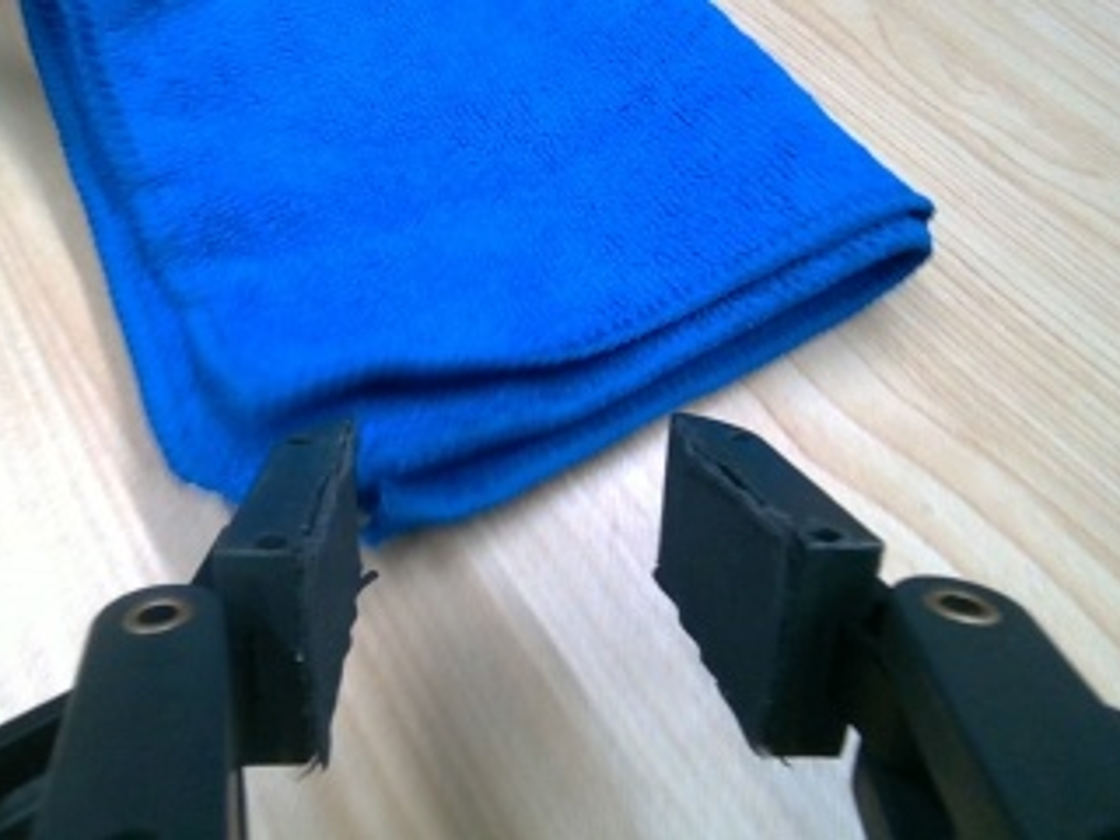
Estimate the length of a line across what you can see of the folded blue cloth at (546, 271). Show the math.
Actual span ≈ 17.0 cm
Opposite edges: (106, 271), (911, 271)
Span in pixels = 911 − 106 = 805 px
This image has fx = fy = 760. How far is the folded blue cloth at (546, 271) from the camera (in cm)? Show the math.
Depth = focal length × actual span ÷ span in pixels = 760 × 17.0 ÷ 805 = 16.0 cm
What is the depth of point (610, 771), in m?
0.121
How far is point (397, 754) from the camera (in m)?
0.120
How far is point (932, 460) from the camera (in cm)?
15.1
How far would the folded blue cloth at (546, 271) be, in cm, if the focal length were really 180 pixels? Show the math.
Depth = focal length × actual span ÷ span in pixels = 180 × 17.0 ÷ 805 = 3.8 cm
